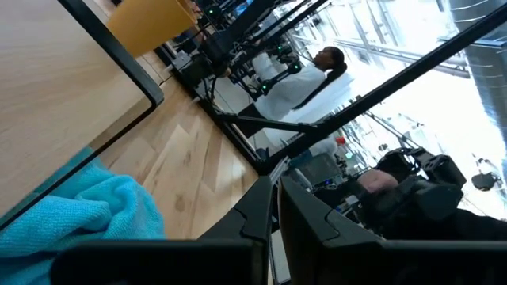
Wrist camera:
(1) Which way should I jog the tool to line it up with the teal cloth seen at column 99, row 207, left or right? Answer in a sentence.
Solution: Relative to the gripper, the teal cloth seen at column 99, row 207 is on the left.
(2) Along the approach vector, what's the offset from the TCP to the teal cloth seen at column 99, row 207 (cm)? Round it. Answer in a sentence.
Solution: The teal cloth seen at column 99, row 207 lies ahead of the gripper tips, along the gripper axis, by 7 cm.
